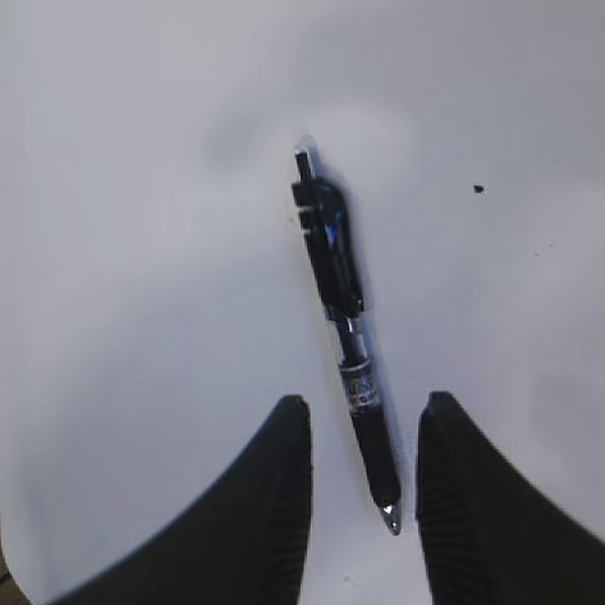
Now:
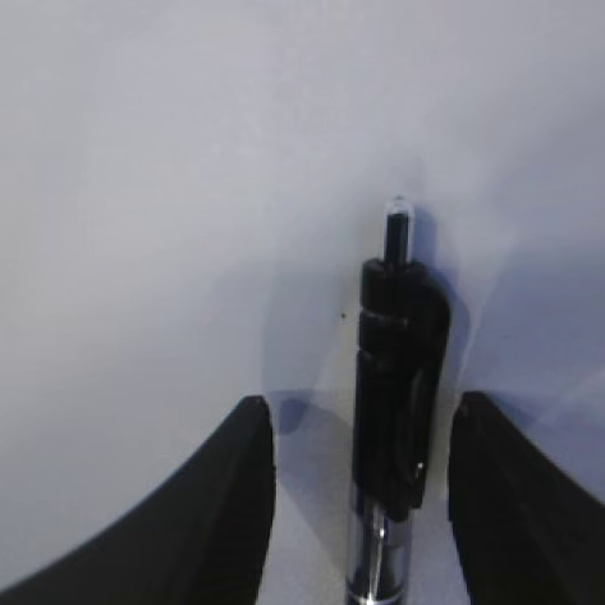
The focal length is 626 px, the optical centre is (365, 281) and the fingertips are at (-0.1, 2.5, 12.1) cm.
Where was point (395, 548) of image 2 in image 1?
[357, 334]
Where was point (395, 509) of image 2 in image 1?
[350, 311]
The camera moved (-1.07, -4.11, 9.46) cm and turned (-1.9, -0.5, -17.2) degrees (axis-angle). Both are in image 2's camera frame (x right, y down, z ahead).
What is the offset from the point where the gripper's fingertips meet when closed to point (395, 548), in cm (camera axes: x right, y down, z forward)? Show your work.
Match in image 1: (357, 334)
Lens distortion: small
Corrected for the turn = (357, 334) rotated by (1.9, 0.5, 17.2) degrees = (350, 310)
Shift in y = 310 − 548 = -238 px
Pixels from centre = 310 − 281 = 29 px
Depth = (focal length × move down − pixels from centre × move ahead) / shift = (626 × (-4.11) − 29 × 9.46) / (-238) = (-2572.86 − 274.34) / (-238) = -2847.2 / (-238) = 12.0 cm
Right of the camera = (x − centre x) × depth / focal length = (395 − 365) × 12.0 / 626 = 0.6 cm
Down from the camera = (y − centre y) × depth / focal length = (548 − 281) × 12.0 / 626 = 5.1 cm
From the fingertips = (right, down, depth) − fingertips = (0.6, 5.1, 12.0) − (-0.1, 2.5, 12.1) = (0.7, 2.6, -0.1) cm
If I closed now, would that point be between the fingertips? no
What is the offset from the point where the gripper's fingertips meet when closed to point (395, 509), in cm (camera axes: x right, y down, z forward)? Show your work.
Match in image 1: (350, 311)
Lens distortion: small
Corrected for the turn = (350, 311) rotated by (1.9, 0.5, 17.2) degrees = (350, 286)
Shift in y = 286 − 509 = -223 px
Pixels from centre = 286 − 281 = 5 px
Depth = (focal length × move down − pixels from centre × move ahead) / shift = (626 × (-4.11) − 5 × 9.46) / (-223) = (-2572.86 − 47.3) / (-223) = -2620.16 / (-223) = 11.7 cm
Right of the camera = (x − centre x) × depth / focal length = (395 − 365) × 11.7 / 626 = 0.6 cm
Down from the camera = (y − centre y) × depth / focal length = (509 − 281) × 11.7 / 626 = 4.3 cm
From the fingertips = (right, down, depth) − fingertips = (0.6, 4.3, 11.7) − (-0.1, 2.5, 12.1) = (0.7, 1.8, -0.4) cm
If I closed now, would that point be between the fingertips? maybe
